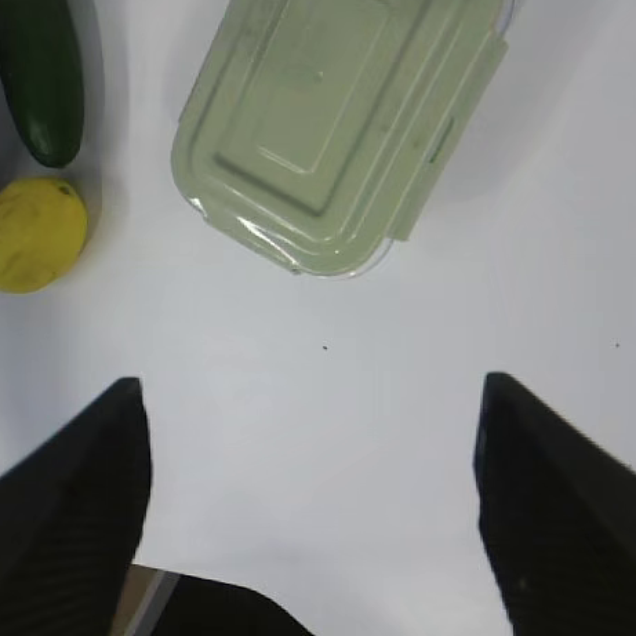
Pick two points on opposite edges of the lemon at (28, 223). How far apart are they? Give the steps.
Real size ≈ 5.8 cm
Endpoints: (28, 180), (28, 293)
Size in the image = 293 − 180 = 113 px
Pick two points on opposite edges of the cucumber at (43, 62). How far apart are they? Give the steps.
Real size ≈ 4.0 cm
Endpoints: (0, 75), (79, 52)
Size in the image = √((79 − 0)² + (75 − 52)²) = 82 px
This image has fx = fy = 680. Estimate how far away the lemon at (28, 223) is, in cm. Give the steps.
Distance from the camera = focal length × real size ÷ size in the image = 680 × 5.8 ÷ 113 = 34.9 cm
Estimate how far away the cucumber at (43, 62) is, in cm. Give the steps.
Distance from the camera = focal length × real size ÷ size in the image = 680 × 4.0 ÷ 82 = 33.2 cm
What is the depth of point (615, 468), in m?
0.088
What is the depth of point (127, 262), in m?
0.361
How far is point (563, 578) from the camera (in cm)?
8.4
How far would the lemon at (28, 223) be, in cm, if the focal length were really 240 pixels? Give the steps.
Distance from the camera = focal length × real size ÷ size in the image = 240 × 5.8 ÷ 113 = 12.3 cm
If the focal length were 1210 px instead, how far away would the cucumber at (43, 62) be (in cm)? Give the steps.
Distance from the camera = focal length × real size ÷ size in the image = 1210 × 4.0 ÷ 82 = 59.0 cm
